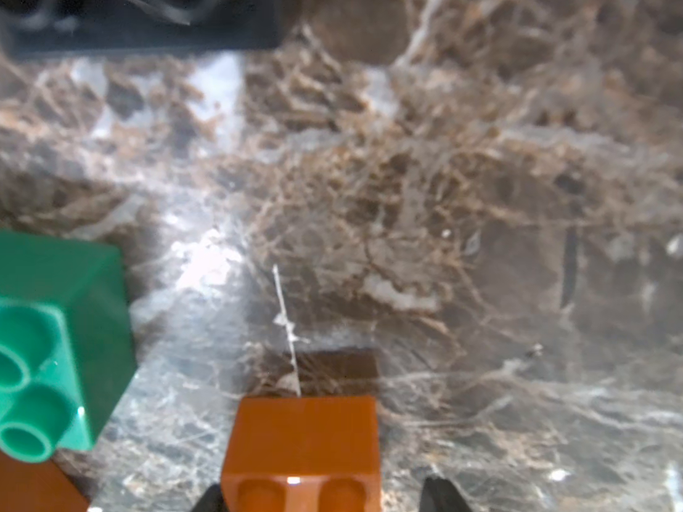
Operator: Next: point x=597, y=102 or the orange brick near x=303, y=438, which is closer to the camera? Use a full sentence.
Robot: Comparing how far point x=597, y=102 and the orange brick near x=303, y=438 are from the camera, the nearer is point x=597, y=102.
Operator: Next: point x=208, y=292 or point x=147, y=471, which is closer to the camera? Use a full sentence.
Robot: Comparing how far point x=208, y=292 and point x=147, y=471 are from the camera, the nearer is point x=208, y=292.
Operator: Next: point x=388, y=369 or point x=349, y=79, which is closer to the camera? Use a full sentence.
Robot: Comparing how far point x=388, y=369 and point x=349, y=79 are from the camera, the nearer is point x=349, y=79.
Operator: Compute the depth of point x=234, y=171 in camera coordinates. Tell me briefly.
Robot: Point x=234, y=171 is at a depth of 7.1 centimeters.
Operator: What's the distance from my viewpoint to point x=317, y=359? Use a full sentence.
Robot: Relative to the camera, point x=317, y=359 sits at a depth of 9.1 centimeters.
